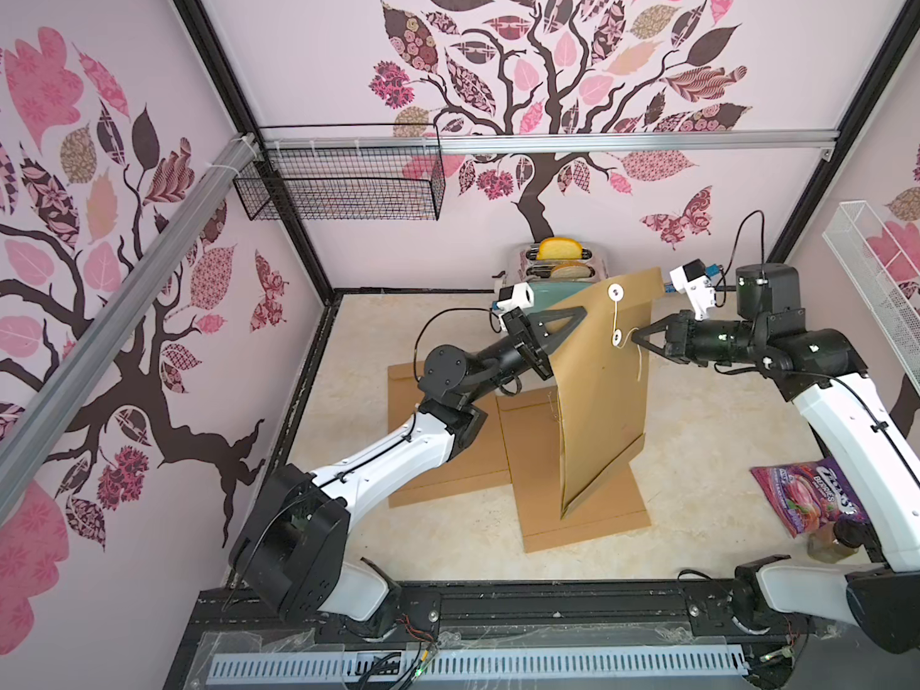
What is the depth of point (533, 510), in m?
0.86
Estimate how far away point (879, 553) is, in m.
0.85
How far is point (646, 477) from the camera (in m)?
0.91
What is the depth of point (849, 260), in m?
0.90
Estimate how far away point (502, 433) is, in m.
0.96
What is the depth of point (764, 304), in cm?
54.1
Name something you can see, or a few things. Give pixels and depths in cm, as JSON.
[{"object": "yellow bread slice", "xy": [557, 248], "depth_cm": 104.3}]
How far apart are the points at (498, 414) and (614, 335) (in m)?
0.43
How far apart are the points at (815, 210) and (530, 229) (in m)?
0.66
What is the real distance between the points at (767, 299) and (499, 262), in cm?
75.2
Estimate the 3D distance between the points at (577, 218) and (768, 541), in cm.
78.6
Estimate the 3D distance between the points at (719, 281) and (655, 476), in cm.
44.7
